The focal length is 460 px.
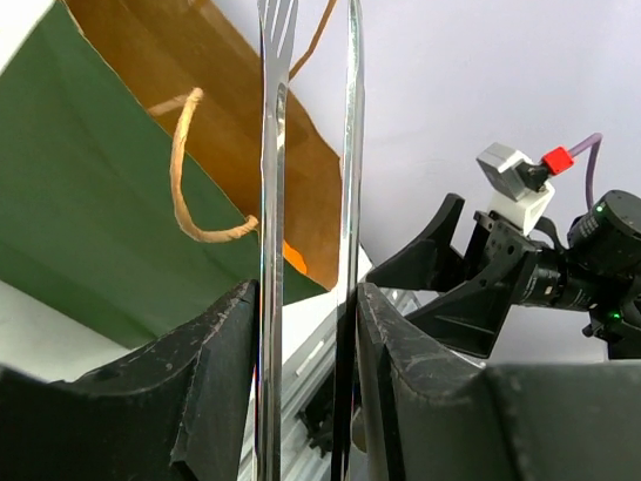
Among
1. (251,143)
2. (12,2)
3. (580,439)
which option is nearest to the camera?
(580,439)

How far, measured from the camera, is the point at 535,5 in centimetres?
62.5

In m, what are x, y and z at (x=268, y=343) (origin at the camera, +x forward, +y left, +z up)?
(0.135, 0.015, -0.030)

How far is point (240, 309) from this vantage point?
0.119 metres

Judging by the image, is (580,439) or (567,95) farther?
(567,95)

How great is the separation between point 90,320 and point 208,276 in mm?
158

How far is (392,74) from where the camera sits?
74.9 centimetres

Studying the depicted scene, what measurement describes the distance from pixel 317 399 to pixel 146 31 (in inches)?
18.32

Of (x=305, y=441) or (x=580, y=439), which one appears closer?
(x=580, y=439)

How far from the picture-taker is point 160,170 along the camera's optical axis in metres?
0.272

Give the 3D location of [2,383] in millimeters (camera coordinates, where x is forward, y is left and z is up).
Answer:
(38, 26, -12)

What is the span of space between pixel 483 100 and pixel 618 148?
0.202 m

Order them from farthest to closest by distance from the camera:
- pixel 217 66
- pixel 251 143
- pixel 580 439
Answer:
1. pixel 251 143
2. pixel 217 66
3. pixel 580 439

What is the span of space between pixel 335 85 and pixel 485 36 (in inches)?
10.00

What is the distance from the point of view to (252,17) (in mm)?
811

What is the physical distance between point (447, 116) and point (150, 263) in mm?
560

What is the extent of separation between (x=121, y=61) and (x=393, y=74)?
51.0 centimetres

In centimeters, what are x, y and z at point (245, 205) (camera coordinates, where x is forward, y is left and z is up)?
(40.1, 6.5, 3.0)

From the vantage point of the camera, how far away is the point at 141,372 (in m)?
0.077

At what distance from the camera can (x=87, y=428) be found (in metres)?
0.049

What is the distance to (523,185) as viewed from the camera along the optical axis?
1.218 ft

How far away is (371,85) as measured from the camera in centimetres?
77.2

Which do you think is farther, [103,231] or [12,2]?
[12,2]
